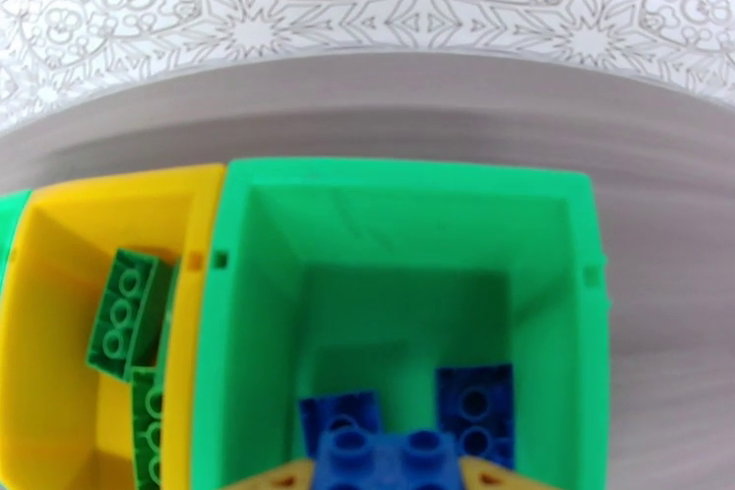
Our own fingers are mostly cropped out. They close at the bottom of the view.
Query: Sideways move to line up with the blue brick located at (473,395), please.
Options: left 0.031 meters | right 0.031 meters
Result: right 0.031 meters
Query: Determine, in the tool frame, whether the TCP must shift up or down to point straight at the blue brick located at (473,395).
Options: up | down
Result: down
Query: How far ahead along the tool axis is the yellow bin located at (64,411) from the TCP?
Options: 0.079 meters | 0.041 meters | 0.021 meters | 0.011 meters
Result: 0.041 meters
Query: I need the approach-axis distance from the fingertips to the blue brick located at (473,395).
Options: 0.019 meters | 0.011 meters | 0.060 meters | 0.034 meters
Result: 0.060 meters
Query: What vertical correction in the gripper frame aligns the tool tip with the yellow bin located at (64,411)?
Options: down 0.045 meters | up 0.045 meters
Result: down 0.045 meters
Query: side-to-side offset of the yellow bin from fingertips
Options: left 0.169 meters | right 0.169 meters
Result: left 0.169 meters
